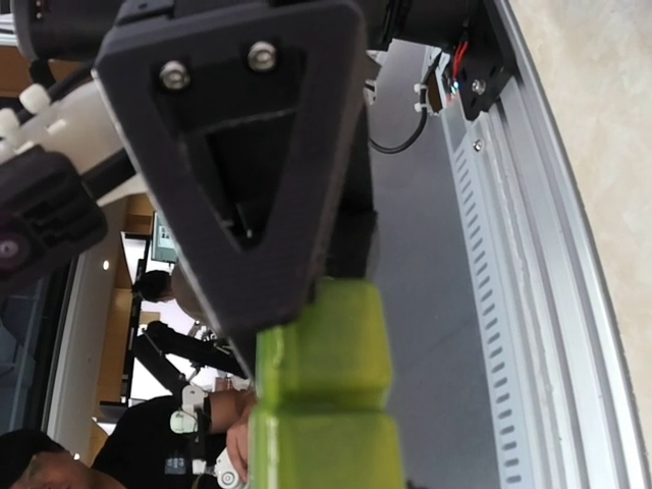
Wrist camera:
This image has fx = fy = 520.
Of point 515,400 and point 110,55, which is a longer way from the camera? point 515,400
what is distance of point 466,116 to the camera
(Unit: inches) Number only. 16.3
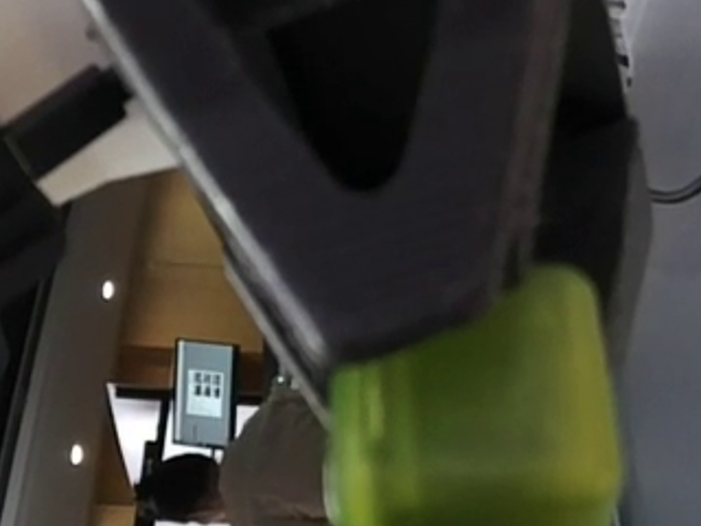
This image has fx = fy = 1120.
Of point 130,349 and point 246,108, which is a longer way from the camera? point 130,349
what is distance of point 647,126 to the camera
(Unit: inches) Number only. 26.2
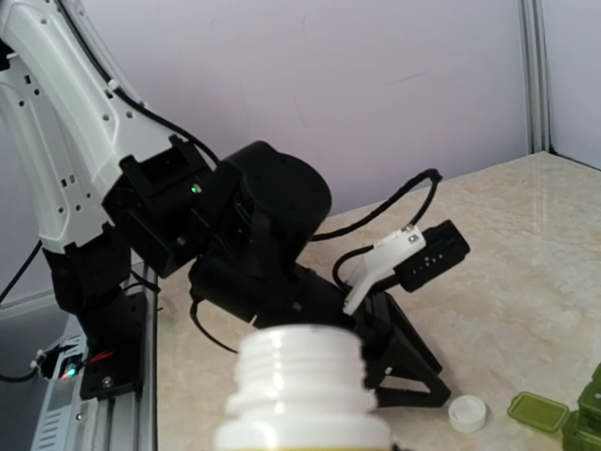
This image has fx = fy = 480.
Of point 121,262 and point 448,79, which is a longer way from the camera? point 448,79
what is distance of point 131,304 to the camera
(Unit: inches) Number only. 24.6
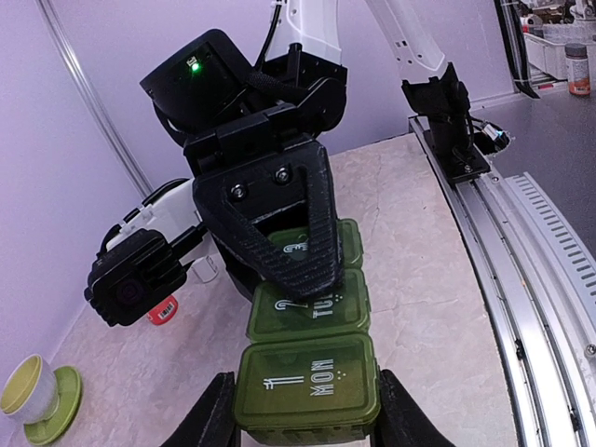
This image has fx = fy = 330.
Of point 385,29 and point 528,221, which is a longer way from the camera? point 385,29
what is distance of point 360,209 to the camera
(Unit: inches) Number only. 18.9
